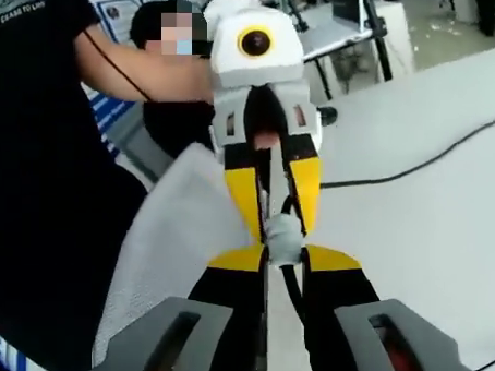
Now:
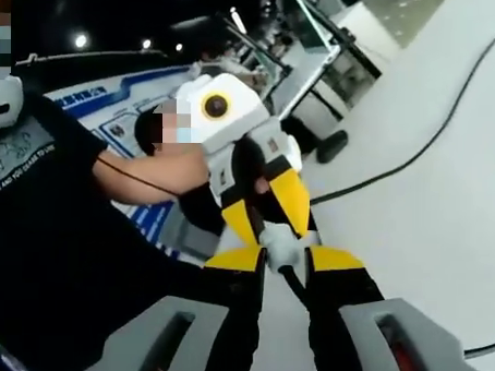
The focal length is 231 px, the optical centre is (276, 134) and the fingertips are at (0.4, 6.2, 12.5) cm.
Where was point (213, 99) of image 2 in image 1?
[255, 34]
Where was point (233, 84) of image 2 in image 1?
[285, 28]
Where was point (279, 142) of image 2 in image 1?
[307, 115]
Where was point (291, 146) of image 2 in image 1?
[318, 126]
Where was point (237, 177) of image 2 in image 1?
[248, 132]
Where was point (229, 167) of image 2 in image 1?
[241, 116]
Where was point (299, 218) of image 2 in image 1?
[310, 215]
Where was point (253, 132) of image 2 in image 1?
[278, 87]
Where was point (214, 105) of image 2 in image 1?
[254, 41]
